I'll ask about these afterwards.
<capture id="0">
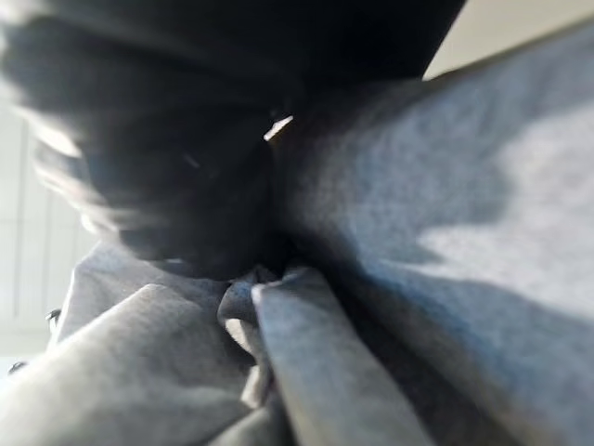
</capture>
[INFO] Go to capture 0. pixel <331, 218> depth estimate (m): 0.08
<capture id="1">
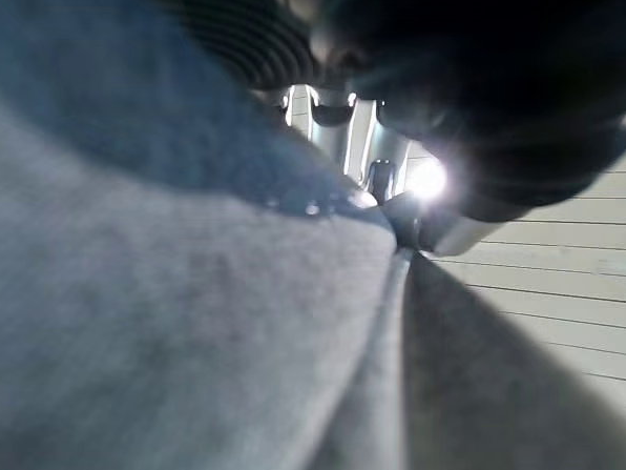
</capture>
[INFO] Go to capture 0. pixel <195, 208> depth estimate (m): 0.06
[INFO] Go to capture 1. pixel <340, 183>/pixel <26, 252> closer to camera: pixel <26, 252>
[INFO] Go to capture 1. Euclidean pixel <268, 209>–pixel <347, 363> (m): 0.04
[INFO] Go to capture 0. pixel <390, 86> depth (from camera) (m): 0.06
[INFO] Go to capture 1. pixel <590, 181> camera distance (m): 0.07
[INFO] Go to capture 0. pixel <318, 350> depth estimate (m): 0.07
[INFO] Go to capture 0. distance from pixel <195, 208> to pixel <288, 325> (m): 0.04
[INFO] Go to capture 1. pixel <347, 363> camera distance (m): 0.07
